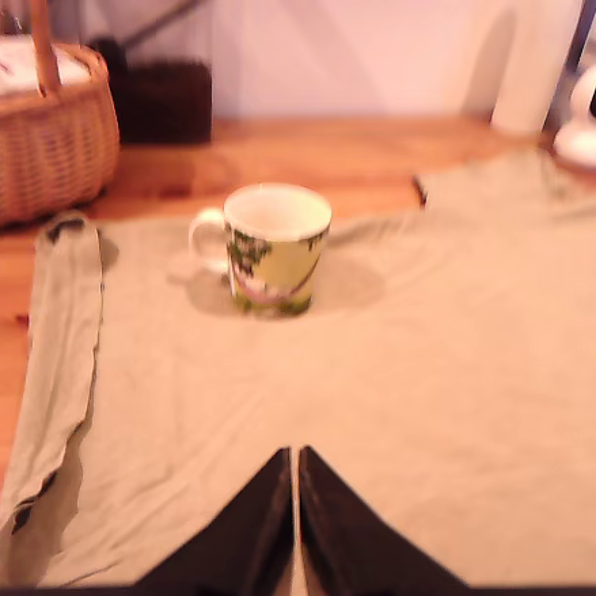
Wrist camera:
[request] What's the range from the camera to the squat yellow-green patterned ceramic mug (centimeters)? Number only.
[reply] 49.8
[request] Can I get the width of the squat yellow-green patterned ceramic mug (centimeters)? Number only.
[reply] 10.7
